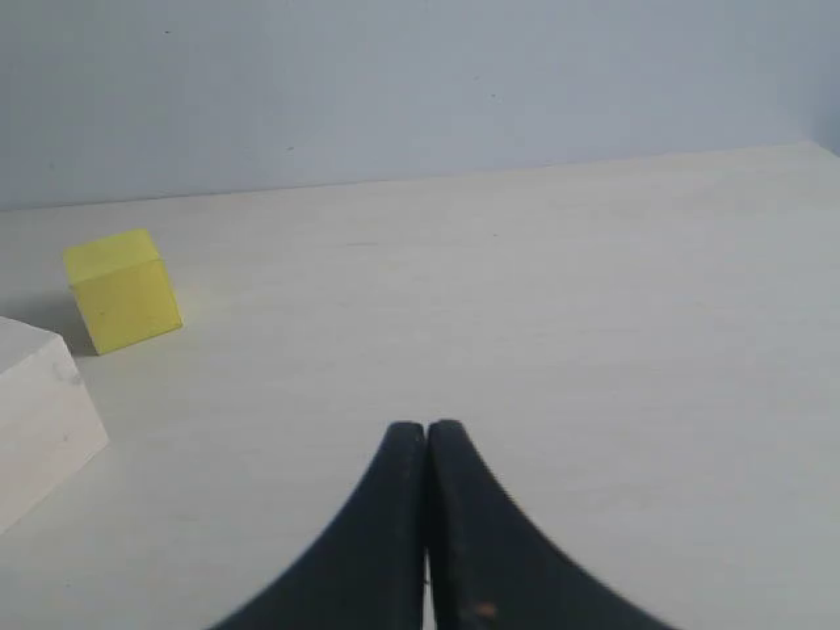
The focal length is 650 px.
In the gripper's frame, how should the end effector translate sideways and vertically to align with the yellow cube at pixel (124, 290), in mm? 202 millimeters to the left, 85 millimeters down
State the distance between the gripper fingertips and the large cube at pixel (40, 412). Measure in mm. 305 millimeters
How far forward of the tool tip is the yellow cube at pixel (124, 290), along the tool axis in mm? 326 millimeters
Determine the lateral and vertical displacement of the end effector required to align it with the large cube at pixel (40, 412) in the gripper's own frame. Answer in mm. 200 millimeters to the left, 108 millimeters down
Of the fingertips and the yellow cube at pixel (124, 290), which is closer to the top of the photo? the yellow cube at pixel (124, 290)
